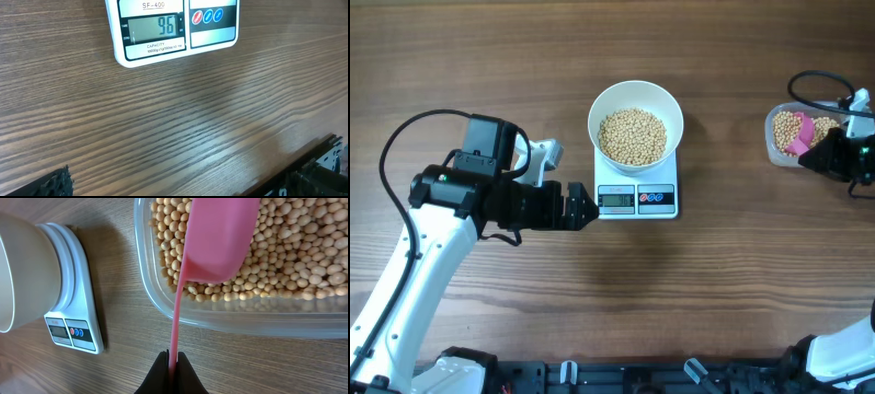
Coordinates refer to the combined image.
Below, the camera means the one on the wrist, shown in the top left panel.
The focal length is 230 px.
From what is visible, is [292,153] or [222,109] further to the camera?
[292,153]

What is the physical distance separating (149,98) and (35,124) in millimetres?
105

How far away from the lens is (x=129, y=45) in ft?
0.684

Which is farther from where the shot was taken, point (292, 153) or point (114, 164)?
point (292, 153)

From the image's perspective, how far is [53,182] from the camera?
0.084m

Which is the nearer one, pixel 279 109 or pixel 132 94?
pixel 132 94

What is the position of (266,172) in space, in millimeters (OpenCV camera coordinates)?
(160, 129, 390)

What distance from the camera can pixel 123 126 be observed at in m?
0.238

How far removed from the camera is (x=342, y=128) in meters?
0.522

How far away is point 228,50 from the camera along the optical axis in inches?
11.53

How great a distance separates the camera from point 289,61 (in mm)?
366

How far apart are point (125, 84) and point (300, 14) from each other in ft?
0.997

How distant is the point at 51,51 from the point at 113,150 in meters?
0.108

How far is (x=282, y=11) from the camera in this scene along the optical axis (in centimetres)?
33.5

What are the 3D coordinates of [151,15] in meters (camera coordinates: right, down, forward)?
(-0.020, -0.074, 0.211)

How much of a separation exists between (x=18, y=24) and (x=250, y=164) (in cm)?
33.9

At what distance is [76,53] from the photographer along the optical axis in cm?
20.4
